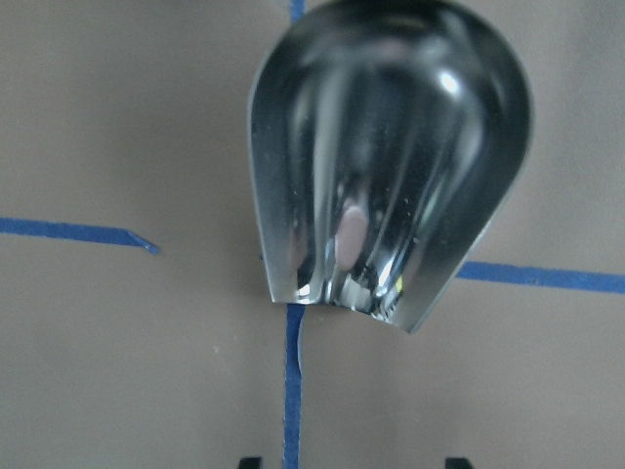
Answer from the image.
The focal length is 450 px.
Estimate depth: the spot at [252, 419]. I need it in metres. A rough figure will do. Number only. 0.27
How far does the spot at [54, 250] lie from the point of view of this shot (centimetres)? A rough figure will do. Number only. 25
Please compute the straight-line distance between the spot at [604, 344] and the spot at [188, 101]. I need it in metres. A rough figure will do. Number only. 0.23
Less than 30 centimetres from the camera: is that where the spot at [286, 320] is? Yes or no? yes
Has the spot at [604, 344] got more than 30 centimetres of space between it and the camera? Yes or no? no
